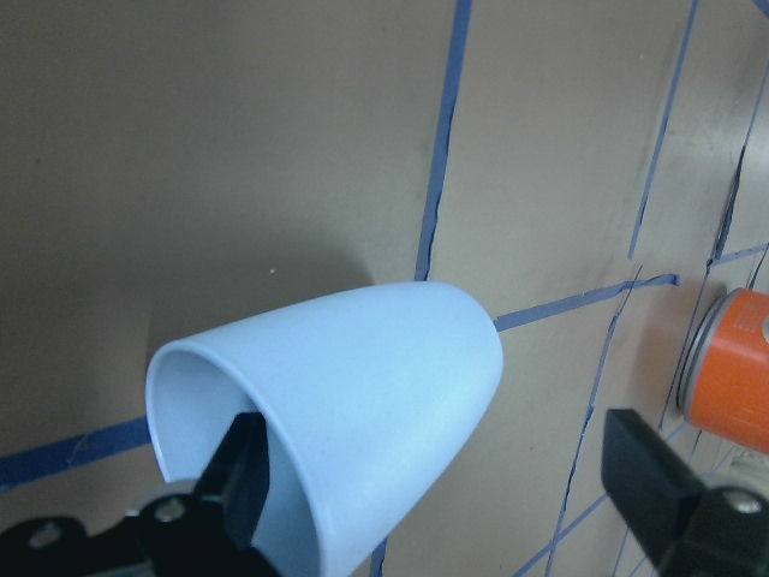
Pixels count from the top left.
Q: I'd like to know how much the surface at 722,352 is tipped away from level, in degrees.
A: 87 degrees
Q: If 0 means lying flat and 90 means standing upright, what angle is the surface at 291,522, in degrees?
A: 75 degrees
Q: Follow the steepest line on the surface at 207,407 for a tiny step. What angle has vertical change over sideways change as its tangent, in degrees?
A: 14 degrees
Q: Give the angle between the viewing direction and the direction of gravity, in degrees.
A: 49 degrees
